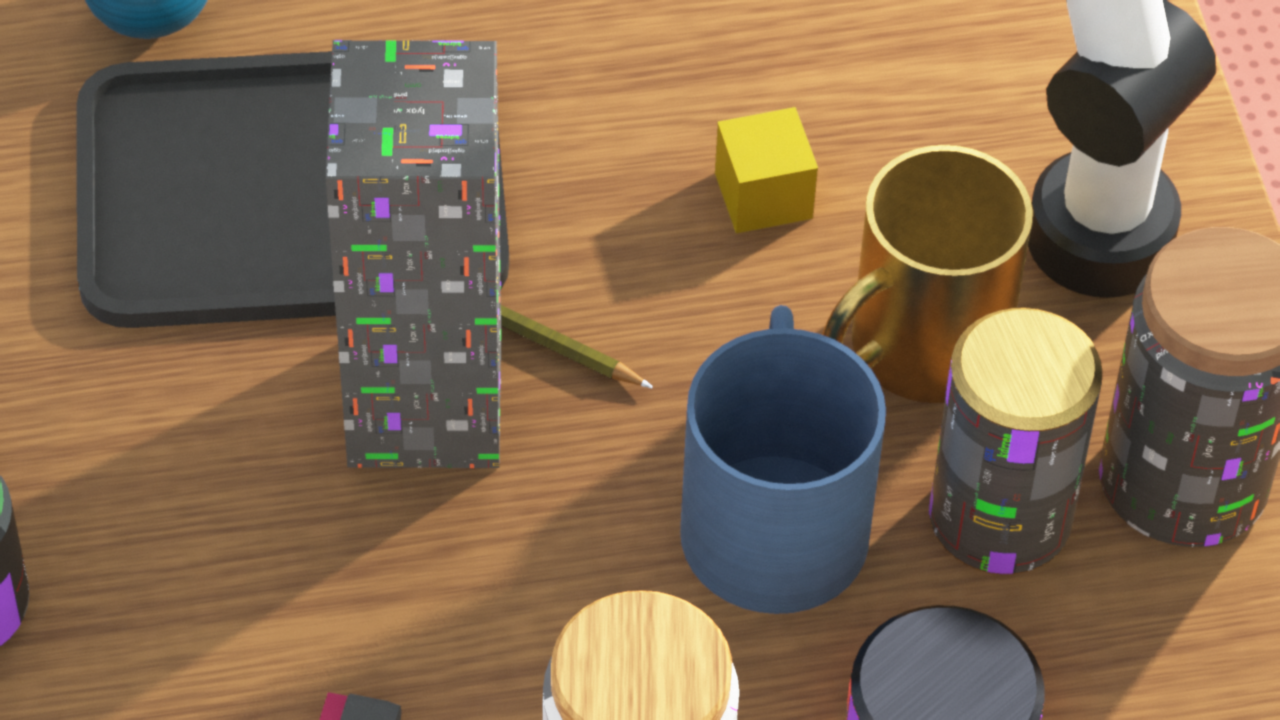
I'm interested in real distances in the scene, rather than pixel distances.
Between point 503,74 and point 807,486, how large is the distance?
0.360 m

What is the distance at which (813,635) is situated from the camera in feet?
5.455

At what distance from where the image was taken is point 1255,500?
1676 millimetres

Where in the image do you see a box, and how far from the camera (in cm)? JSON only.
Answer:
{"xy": [416, 251], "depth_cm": 158.0}

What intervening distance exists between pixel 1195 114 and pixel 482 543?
438 mm

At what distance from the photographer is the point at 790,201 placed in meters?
1.789

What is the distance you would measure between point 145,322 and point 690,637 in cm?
38.5

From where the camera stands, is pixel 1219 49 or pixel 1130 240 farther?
pixel 1219 49

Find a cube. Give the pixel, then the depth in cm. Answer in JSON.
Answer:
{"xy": [765, 170], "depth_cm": 177.2}

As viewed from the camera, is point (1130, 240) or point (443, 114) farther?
point (1130, 240)

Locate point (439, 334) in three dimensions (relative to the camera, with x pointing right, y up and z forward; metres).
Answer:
(-0.089, 0.011, 1.628)

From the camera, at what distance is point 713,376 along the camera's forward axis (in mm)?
1640

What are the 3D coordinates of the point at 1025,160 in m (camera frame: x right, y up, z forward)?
(0.191, 0.099, 1.830)

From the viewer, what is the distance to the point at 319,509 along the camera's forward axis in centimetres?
169.7

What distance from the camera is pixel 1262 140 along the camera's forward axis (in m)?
2.988

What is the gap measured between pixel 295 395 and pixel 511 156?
177mm

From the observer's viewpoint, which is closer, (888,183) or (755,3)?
(888,183)

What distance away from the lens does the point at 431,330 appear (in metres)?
1.626

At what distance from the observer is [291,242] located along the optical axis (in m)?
1.786
